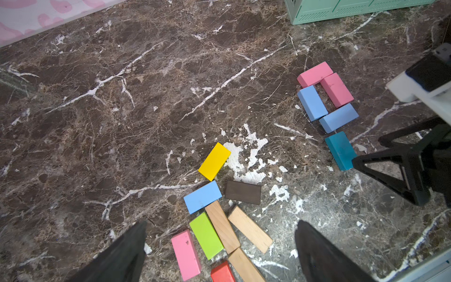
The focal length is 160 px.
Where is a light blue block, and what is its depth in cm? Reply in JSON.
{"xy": [207, 194], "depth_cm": 26.7}
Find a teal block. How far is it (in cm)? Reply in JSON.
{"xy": [340, 147], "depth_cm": 28.0}
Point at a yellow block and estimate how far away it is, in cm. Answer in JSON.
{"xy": [215, 161], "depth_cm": 28.0}
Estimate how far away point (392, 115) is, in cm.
30.7
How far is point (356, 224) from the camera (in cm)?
26.5
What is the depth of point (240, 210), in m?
0.260
